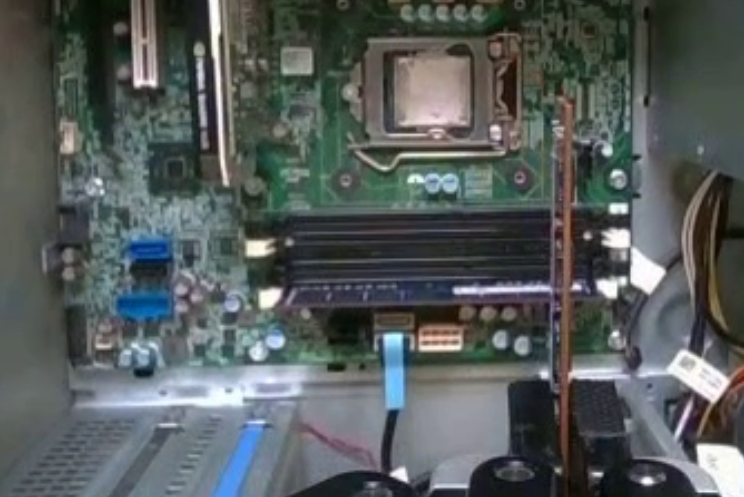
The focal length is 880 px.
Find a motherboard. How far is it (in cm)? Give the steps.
Position in the image: (321, 43)
Edges: (56, 70), (631, 64)
Size in the image = √((631 - 56)² + (70 - 64)²) = 575 px
True size ≈ 24.3 cm
Depth = focal length × true size / size in the image = 880 × 24.3 / 575 = 37.2 cm
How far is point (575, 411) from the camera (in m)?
0.153
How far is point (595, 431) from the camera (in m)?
0.142
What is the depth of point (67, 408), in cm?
37.7
